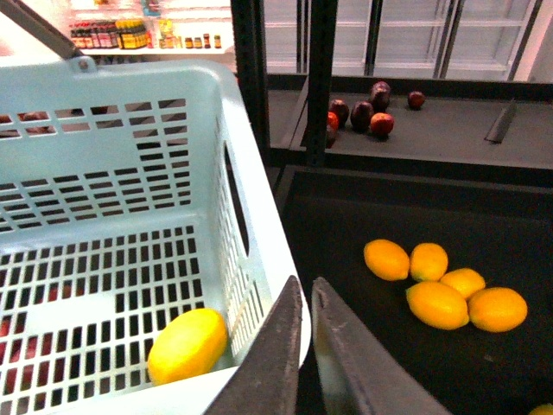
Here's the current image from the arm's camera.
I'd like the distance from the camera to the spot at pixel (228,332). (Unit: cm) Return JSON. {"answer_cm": 33.3}
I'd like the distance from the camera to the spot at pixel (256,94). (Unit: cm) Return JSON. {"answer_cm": 78.9}
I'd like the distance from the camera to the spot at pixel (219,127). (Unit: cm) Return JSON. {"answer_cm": 30.2}
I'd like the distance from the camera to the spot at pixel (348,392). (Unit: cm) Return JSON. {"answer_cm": 6.6}
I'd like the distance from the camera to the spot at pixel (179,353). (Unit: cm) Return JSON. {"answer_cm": 29.0}
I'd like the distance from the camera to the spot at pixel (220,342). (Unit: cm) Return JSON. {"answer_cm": 31.3}
